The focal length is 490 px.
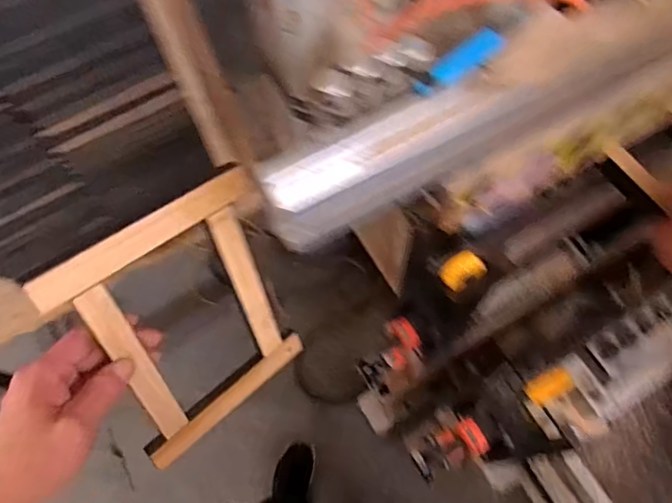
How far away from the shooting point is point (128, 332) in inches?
16.02

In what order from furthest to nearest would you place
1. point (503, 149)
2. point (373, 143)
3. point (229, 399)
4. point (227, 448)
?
point (227, 448) → point (229, 399) → point (503, 149) → point (373, 143)

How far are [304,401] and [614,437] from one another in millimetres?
950

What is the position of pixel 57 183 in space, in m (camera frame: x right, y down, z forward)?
(-0.383, -0.094, 0.697)

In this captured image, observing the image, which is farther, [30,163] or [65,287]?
[30,163]

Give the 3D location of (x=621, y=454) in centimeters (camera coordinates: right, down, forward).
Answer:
(84.5, 59.9, 143.7)

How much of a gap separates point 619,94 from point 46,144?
67.6 cm

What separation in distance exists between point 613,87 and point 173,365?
1420mm

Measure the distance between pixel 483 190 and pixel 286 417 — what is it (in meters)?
1.29

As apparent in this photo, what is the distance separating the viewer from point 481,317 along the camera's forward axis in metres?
1.05

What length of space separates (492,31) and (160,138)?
20.35 inches

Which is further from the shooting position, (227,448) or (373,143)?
(227,448)

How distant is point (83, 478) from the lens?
4.774 ft

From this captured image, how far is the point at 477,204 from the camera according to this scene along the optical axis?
515 millimetres

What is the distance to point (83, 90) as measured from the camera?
0.61 metres

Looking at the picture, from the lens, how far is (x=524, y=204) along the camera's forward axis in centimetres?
58.0

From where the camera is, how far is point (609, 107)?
507 mm

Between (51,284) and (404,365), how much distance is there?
0.90m

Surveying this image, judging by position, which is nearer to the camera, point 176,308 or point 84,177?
point 84,177

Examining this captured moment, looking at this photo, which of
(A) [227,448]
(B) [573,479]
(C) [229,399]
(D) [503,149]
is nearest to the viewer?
(D) [503,149]

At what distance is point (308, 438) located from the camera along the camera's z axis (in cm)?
156.8

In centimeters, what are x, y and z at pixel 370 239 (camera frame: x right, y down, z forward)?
(11.2, -3.8, 158.7)

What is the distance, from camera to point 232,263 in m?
0.46
